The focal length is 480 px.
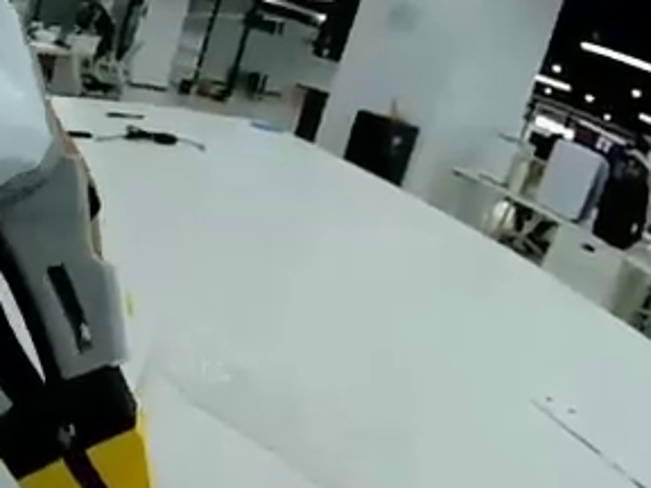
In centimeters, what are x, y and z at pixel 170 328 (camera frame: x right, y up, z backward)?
(-15.1, -8.1, -44.4)

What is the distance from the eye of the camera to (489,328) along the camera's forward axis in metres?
0.683

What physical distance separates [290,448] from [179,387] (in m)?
0.105

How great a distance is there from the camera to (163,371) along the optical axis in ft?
1.256

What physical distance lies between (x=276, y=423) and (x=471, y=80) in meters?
2.882

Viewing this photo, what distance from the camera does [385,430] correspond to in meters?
0.399

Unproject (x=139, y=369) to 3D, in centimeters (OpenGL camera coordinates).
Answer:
(-15.9, -10.5, -37.5)

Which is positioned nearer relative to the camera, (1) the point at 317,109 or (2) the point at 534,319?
(2) the point at 534,319

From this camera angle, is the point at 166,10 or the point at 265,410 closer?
the point at 265,410

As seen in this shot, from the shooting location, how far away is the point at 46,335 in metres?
0.128

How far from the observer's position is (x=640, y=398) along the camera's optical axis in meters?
0.608

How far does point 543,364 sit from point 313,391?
38.5 cm

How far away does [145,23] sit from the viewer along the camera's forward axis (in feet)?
18.072

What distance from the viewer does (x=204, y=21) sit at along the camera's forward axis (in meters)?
5.857

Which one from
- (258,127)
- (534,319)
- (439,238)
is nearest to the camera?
(534,319)

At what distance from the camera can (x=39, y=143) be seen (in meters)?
0.098

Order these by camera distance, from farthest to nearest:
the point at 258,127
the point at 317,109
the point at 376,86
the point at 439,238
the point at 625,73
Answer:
the point at 625,73
the point at 317,109
the point at 376,86
the point at 258,127
the point at 439,238

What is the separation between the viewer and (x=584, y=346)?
736 millimetres

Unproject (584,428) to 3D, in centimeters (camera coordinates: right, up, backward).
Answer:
(31.5, -22.0, -48.9)

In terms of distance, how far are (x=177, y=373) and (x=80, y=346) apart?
0.270 metres

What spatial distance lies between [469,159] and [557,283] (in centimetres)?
210.6

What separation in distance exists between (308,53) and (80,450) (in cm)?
593.3

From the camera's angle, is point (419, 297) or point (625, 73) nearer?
point (419, 297)
